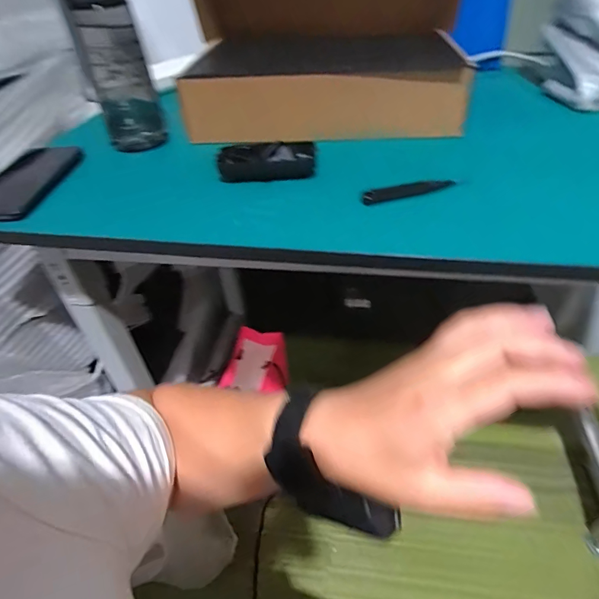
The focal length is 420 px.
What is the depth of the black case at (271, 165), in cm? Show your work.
Edges: (216, 163), (315, 159)
True span across the view ≈ 11.3 cm
Span in the image = √((315 - 216)² + (163 - 159)²) = 99 px
Distance = focal length · true span / span in the image = 420 · 11.3 / 99 = 47.9 cm
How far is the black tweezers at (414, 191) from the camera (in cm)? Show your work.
Edges: (360, 199), (455, 182)
True span across the view ≈ 9.7 cm
Span in the image = √((455 - 360)² + (199 - 182)²) = 97 px
Distance = focal length · true span / span in the image = 420 · 9.7 / 97 = 42.0 cm
